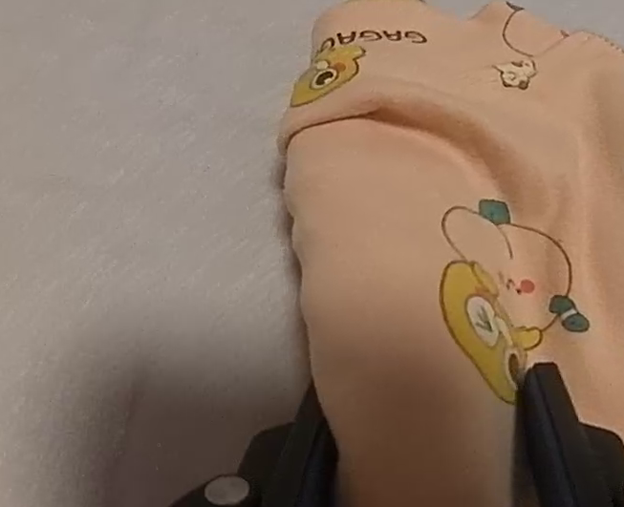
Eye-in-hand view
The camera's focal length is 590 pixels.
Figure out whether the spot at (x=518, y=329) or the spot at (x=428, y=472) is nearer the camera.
The spot at (x=428, y=472) is closer.
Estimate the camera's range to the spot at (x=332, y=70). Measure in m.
Close to 0.14 m.
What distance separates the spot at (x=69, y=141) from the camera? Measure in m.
0.16 m or so.
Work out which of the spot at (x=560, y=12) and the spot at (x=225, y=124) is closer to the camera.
The spot at (x=225, y=124) sits closer.
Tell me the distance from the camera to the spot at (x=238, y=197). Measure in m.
0.16 m from the camera.
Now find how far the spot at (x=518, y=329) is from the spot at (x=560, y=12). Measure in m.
About 0.17 m, straight-line.
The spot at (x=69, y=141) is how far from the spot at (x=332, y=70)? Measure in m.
About 0.08 m apart.
